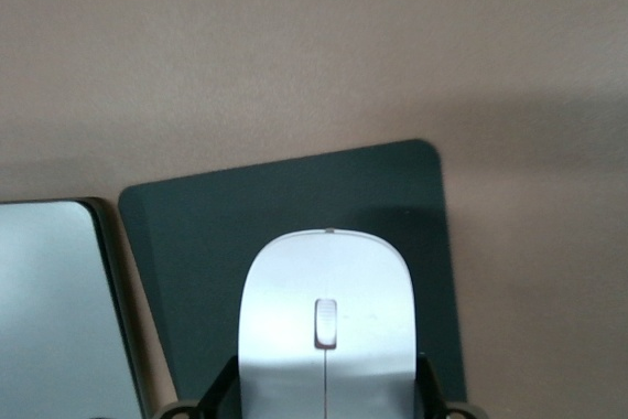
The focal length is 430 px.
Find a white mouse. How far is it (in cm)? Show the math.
Pixel: (326, 336)
Edges: (239, 360), (414, 360)
Size in pixels = 414 - 239 = 175 px
Physical size ≈ 5.5 cm
Distance = focal length * physical size / size in pixels = 430 * 5.5 / 175 = 13.5 cm
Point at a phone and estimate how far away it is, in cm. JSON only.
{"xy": [67, 369], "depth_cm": 23.7}
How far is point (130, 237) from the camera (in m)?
0.222
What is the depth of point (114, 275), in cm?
22.0
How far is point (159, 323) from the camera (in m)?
0.234
